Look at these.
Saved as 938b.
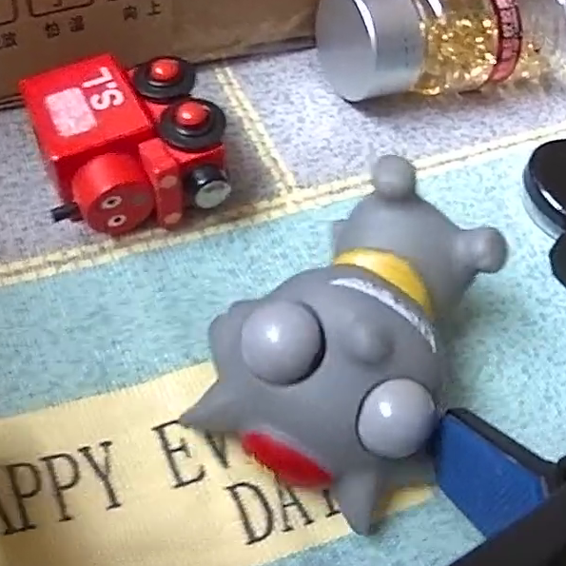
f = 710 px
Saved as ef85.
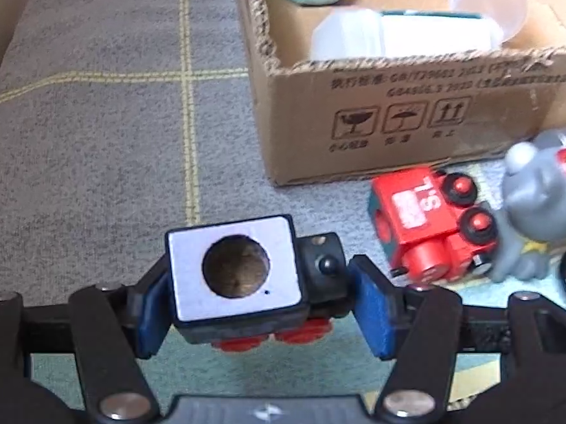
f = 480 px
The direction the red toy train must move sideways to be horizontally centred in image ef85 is left.
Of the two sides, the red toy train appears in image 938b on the left.
